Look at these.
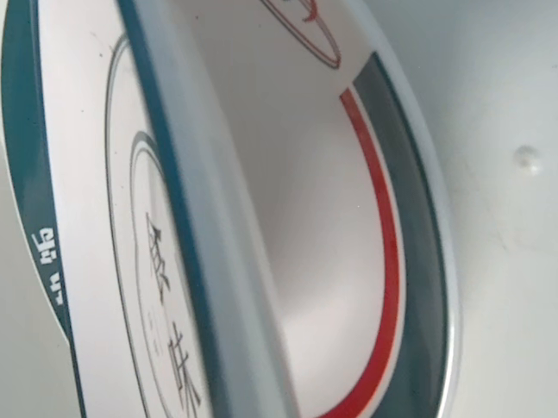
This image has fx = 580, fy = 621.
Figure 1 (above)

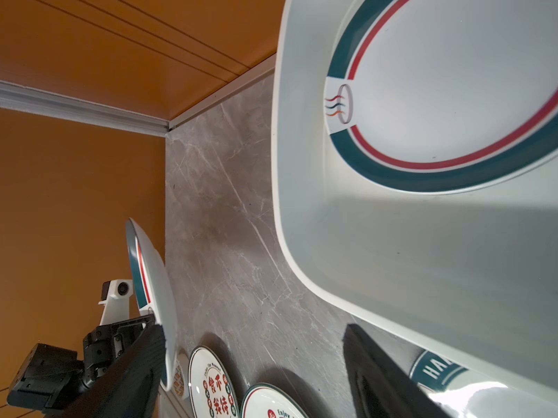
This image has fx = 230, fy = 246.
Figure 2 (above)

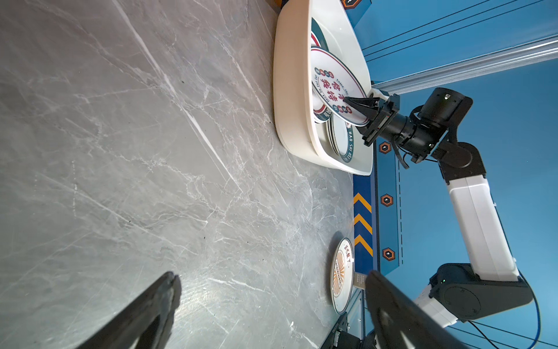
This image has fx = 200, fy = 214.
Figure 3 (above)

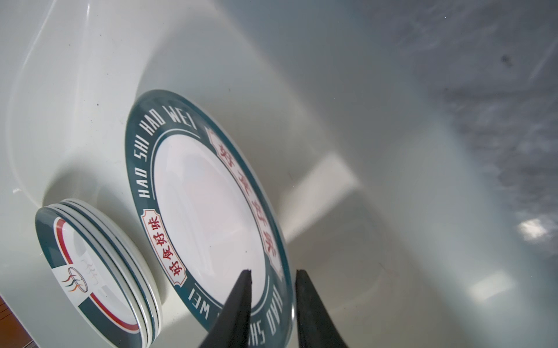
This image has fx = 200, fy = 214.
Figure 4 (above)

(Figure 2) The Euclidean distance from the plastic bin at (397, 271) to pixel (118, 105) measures 28.0 inches.
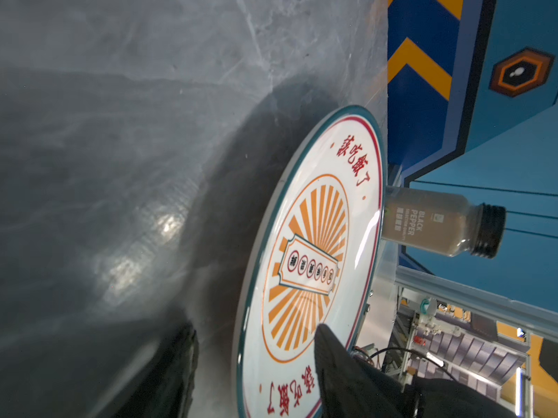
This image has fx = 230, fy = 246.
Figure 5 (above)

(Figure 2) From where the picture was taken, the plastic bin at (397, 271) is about 10.1 inches away.
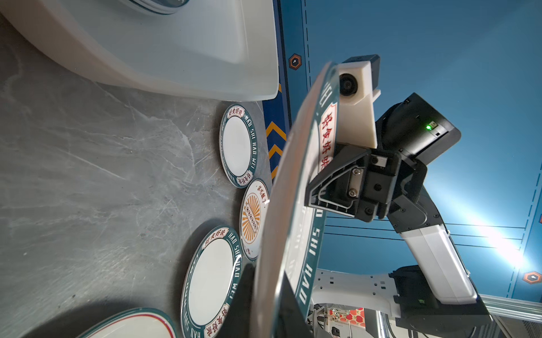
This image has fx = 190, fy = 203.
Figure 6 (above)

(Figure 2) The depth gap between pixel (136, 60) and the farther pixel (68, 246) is 5.6 inches.
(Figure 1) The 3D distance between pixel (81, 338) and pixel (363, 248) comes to 5.1 inches.
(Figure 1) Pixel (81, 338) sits 8.6 inches from the camera.
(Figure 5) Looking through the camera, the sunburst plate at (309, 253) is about 6.3 inches away.
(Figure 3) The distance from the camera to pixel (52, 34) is 5.8 inches.
